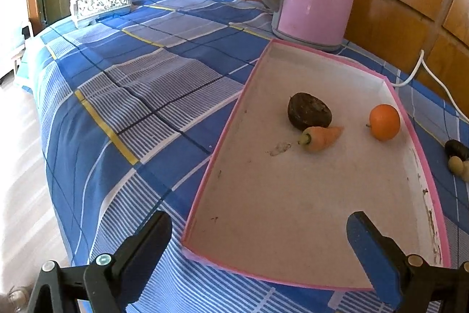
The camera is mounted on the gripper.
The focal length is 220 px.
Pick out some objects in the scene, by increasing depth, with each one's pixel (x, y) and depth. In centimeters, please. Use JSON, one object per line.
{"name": "white tray", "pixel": [264, 207], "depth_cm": 15.3}
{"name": "orange carrot", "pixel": [313, 139], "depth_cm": 18.0}
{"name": "dark brown avocado", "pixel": [305, 110], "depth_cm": 20.1}
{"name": "orange fruit", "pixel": [384, 124], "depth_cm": 20.8}

